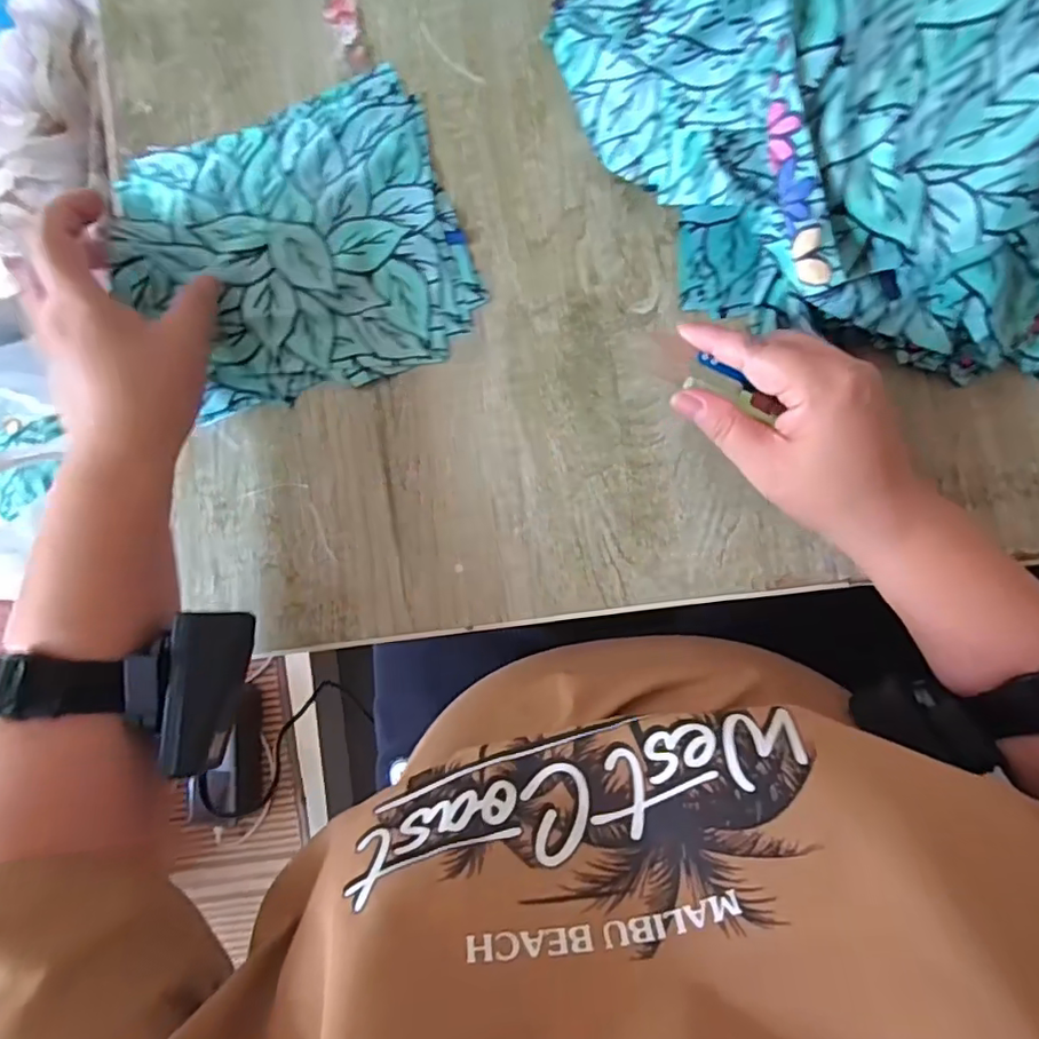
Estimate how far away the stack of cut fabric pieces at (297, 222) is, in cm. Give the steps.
Edge pixels: (114, 294), (440, 182)
Real size ≈ 19.1 cm
Size in pixels = sqrt((440 - 114)^2 + (294 - 182)^2) = 345 px
Focal length ≈ 640 px
Distance = focal length * real size / size in pixels = 640 * 19.1 / 345 = 35.4 cm
